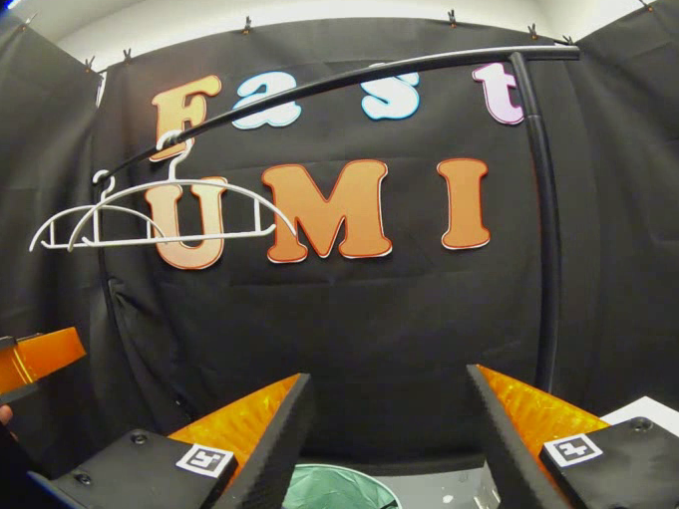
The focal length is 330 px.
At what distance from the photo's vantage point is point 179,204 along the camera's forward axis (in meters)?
1.015

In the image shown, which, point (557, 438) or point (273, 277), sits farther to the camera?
point (273, 277)

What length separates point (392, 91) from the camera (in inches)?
38.58

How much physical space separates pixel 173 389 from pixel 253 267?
74.1 centimetres

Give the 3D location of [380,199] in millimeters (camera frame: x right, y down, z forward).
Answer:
(129, -199, 999)

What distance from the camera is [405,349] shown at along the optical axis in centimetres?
101.5

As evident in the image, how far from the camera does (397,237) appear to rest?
3.287 ft

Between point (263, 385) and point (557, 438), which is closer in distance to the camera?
point (557, 438)

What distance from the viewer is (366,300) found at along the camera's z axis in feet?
3.321

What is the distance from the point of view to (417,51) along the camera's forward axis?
978mm

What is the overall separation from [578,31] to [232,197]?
193.3 cm

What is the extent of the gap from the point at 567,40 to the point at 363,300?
5.913 ft

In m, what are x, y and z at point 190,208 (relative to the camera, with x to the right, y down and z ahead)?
(-0.522, -0.172, 1.015)

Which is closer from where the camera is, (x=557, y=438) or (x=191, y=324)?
(x=557, y=438)

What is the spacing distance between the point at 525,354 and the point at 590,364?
407 millimetres

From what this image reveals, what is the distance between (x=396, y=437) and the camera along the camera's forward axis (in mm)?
1047

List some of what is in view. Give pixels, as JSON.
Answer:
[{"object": "rail", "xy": [358, 77]}]

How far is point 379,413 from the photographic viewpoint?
1040 millimetres
